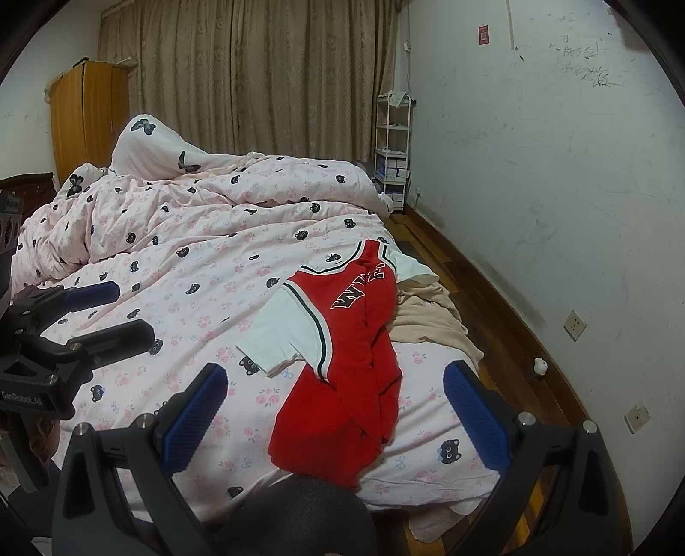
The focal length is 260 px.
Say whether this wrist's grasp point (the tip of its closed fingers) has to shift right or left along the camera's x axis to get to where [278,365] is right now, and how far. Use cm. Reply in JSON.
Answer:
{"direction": "left", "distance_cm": 7.5}

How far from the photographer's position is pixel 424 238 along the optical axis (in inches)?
69.74

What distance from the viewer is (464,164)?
1.225 metres

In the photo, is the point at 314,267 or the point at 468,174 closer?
the point at 314,267

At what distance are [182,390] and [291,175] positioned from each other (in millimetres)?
591

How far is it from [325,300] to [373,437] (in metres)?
0.223

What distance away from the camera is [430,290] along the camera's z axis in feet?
1.390

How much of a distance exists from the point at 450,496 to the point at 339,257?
1.580 ft

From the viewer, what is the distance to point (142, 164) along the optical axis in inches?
30.10

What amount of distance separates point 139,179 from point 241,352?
850 mm

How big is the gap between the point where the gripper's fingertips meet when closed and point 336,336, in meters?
0.210

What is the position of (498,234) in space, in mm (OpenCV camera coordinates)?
(781, -249, 1071)

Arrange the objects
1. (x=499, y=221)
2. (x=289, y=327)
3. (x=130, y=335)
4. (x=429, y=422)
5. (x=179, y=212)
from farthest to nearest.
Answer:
(x=499, y=221), (x=179, y=212), (x=289, y=327), (x=429, y=422), (x=130, y=335)

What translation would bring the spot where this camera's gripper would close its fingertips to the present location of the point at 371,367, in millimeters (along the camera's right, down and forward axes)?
(40, 57, 163)

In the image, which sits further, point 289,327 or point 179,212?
point 179,212

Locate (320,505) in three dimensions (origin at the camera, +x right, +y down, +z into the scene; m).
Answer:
(-0.015, 0.221, 0.196)

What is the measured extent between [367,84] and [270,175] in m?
1.661

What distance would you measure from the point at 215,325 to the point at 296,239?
0.303 m

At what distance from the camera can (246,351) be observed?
34.1 cm

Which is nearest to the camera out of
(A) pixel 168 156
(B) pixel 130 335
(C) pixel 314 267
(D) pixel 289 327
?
(B) pixel 130 335

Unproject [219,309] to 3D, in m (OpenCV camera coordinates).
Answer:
(-0.203, 0.041, 0.429)

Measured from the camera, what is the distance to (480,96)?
904 millimetres

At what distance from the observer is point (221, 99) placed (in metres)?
1.566

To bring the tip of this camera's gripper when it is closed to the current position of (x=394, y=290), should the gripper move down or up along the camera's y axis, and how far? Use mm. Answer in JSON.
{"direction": "up", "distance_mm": 30}

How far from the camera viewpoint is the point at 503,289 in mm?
1088

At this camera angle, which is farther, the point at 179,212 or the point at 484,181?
the point at 484,181

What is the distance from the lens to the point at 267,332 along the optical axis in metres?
0.374
